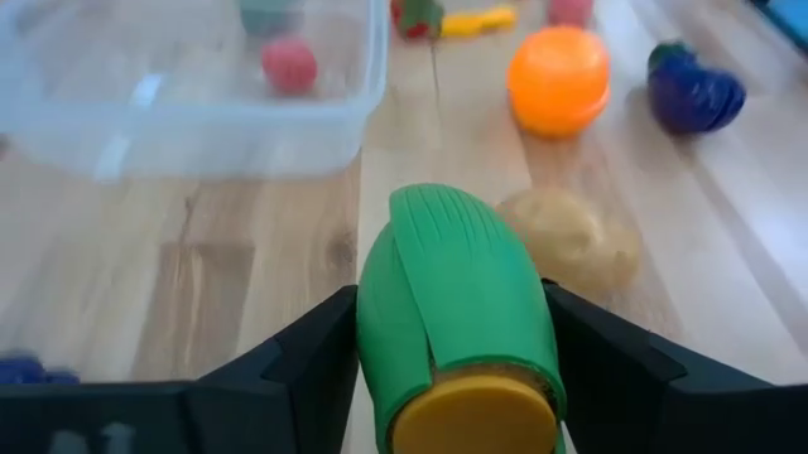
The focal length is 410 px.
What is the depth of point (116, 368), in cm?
14.5
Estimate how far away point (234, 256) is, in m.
0.175
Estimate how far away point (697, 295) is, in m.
0.176
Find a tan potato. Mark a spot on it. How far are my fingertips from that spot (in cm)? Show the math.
Where the fingertips would meet: at (445, 303), depth ~ 11.0 cm
Tan potato: at (585, 251), depth ~ 14.7 cm
Ahead = object depth - fingertip depth = 14.7 - 11.0 = 3.7 cm
Right of the fingertips ~ 5.4 cm
Down from the fingertips ~ -1.2 cm
Distance = sqrt(ahead**2 + right**2 + down**2) = sqrt(3.7**2 + 5.4**2 + (-1.2)**2) = 6.7 cm
